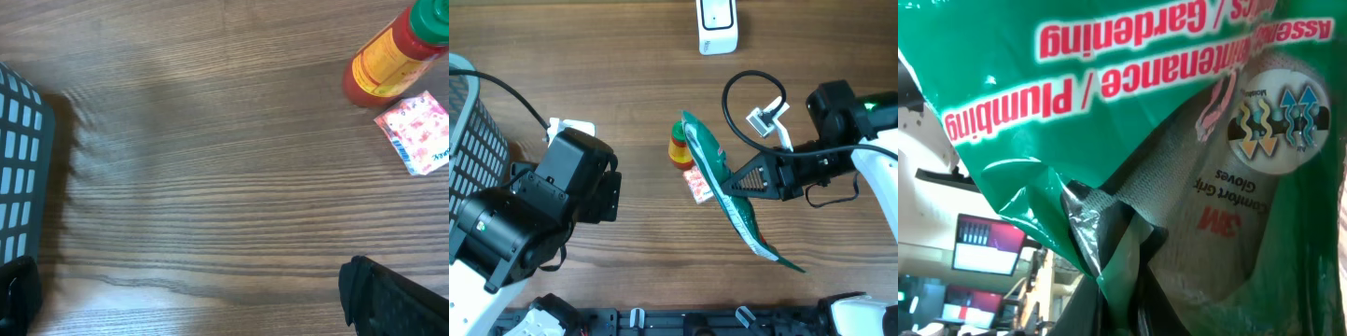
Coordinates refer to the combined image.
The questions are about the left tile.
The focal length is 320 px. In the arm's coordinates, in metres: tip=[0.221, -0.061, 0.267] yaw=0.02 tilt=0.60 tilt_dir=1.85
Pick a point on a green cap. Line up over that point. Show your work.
Green cap: at (446, 15)
Spot straight below the gripper: (233, 218)
Offset right in the image ≈ 0.146 m
Offset up in the image ≈ 0.142 m
Image right, in the arm's axes = (cos(yaw), sin(yaw)) = (cos(0.02), sin(0.02)) = (1.000, 0.020)
Image up, in the arm's axes = (-sin(yaw), cos(yaw)) = (-0.020, 1.000)
Move = offset right × image right + offset up × image up = 0.146 × (1.000, 0.020) + 0.142 × (-0.020, 1.000) = (0.143, 0.145) m
Goal = tip + move = (0.221, -0.061) + (0.143, 0.145) = (0.364, 0.084) m
Length of the move = √(0.143² + 0.145²) = 0.204 m
Lined up to begin with (within 0.02 m)? 0.204 ≥ 0.02, so no
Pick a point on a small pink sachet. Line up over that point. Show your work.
Small pink sachet: at (423, 131)
Spot straight below the gripper: (233, 218)
Offset right in the image ≈ 0.193 m
Offset up in the image ≈ 0.091 m
Image right, in the arm's axes = (cos(yaw), sin(yaw)) = (cos(0.02), sin(0.02)) = (1.000, 0.020)
Image up, in the arm's axes = (-sin(yaw), cos(yaw)) = (-0.020, 1.000)
Move = offset right × image right + offset up × image up = 0.193 × (1.000, 0.020) + 0.091 × (-0.020, 1.000) = (0.191, 0.095) m
Goal = tip + move = (0.221, -0.061) + (0.191, 0.095) = (0.412, 0.034) m
Length of the move = √(0.191² + 0.095²) = 0.213 m
Lined up to begin with (within 0.02 m)? 0.213 ≥ 0.02, so no
